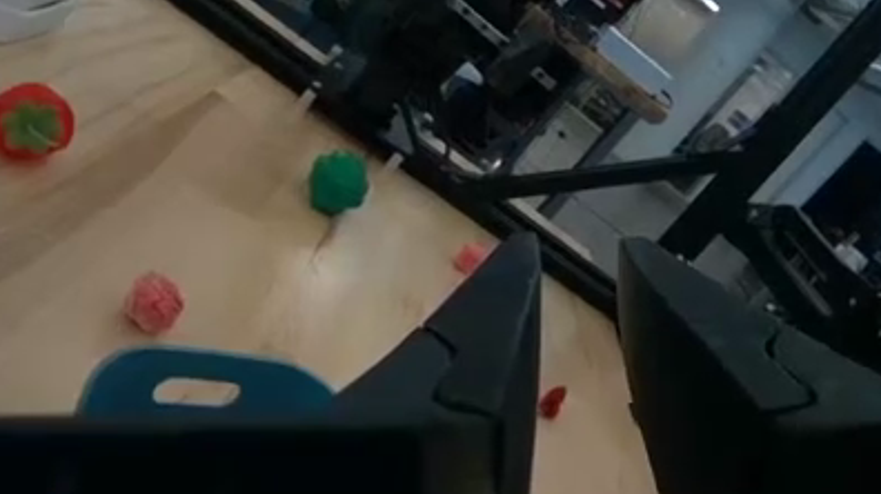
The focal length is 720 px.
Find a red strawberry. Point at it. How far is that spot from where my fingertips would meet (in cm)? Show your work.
Where the fingertips would meet: pixel (581, 277), depth ≈ 11.0 cm
Red strawberry: pixel (27, 112), depth ≈ 37.1 cm
Ahead = object depth - fingertip depth = 37.1 - 11.0 = 26.1 cm
Right of the fingertips ≈ -26.3 cm
Down from the fingertips ≈ -3.9 cm
Total distance = √(ahead² + right² + down²) = √(26.1² + (-26.3)² + (-3.9)²) = 37.3 cm
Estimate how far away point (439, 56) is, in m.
0.732
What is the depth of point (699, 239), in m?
0.810
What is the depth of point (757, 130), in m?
0.781
